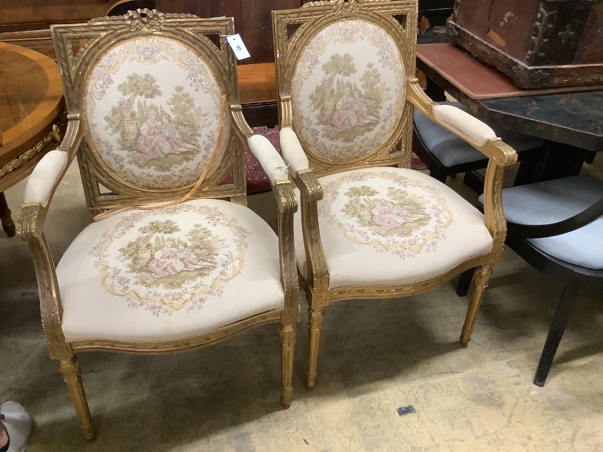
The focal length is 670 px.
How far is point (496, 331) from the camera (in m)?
2.211
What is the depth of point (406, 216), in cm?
188.2
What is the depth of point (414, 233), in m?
1.827
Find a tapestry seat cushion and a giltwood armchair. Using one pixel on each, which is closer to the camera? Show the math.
Tapestry seat cushion: pixel (169, 273), depth ≈ 168.1 cm
Giltwood armchair: pixel (146, 160), depth ≈ 186.0 cm
Comparison: 168.1 < 186.0
Closer to the camera: tapestry seat cushion
